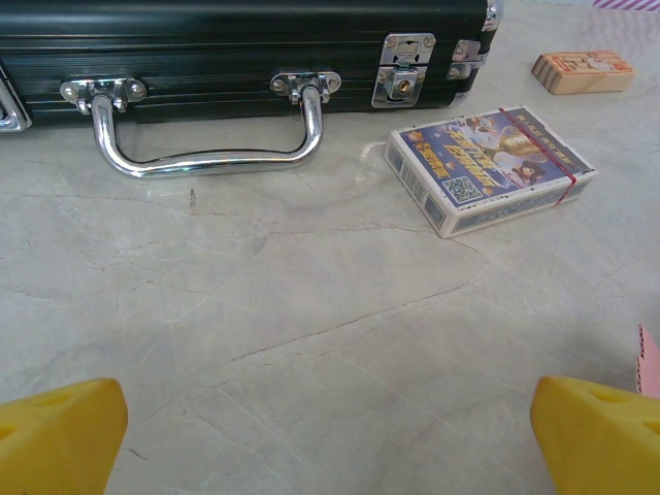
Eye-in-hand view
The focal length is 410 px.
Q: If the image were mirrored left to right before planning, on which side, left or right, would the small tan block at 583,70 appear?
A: Left
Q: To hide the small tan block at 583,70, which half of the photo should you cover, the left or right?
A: Right
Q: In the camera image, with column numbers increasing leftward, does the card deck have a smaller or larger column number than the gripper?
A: Smaller
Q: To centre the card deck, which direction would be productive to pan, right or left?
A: Right
